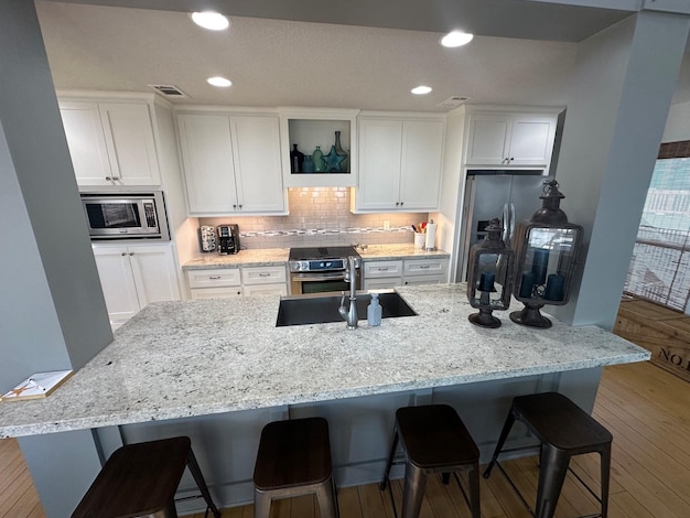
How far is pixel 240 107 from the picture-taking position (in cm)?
277

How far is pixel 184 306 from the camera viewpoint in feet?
5.42

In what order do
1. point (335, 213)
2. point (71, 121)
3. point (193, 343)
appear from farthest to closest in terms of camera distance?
point (335, 213)
point (71, 121)
point (193, 343)

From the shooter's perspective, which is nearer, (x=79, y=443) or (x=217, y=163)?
(x=79, y=443)

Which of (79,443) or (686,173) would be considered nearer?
(79,443)

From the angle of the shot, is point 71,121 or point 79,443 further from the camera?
point 71,121

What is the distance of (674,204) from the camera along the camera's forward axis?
2.70m

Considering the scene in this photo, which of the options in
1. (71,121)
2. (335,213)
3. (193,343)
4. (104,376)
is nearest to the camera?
(104,376)

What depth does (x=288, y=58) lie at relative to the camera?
5.64 feet

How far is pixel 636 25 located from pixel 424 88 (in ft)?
4.43

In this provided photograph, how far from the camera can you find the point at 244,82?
2.11 metres

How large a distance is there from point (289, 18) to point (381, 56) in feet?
2.55

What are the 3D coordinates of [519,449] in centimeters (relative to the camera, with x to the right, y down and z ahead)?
(106, 115, 169)

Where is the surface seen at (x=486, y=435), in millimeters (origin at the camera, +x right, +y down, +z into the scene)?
(829, 1034, 1626)

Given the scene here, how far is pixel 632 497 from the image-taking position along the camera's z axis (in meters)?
1.52

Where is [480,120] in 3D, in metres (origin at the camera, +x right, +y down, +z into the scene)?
(1.37, -1.40, 2.80)

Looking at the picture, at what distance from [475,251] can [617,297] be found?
31.6 inches

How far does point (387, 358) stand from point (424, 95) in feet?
7.63

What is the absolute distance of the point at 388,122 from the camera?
10.0ft

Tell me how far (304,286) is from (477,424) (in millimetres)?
1984

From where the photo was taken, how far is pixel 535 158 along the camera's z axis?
3.00 meters

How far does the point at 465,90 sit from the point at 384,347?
228 centimetres

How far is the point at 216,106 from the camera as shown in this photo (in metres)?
2.74
